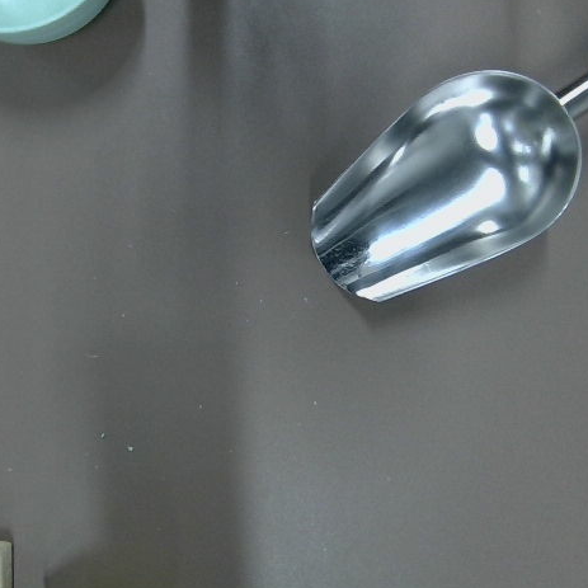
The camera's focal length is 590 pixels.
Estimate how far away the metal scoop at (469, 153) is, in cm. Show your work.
Physical span ≈ 10.0 cm
Edges: (439, 85), (511, 248)
Span in the image = √((511 − 439)² + (248 − 85)²) = 178 px
Distance = focal length × physical span / span in the image = 590 × 10.0 / 178 = 33.1 cm
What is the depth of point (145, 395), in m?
0.371
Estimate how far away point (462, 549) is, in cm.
34.7
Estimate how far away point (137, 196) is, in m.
0.379
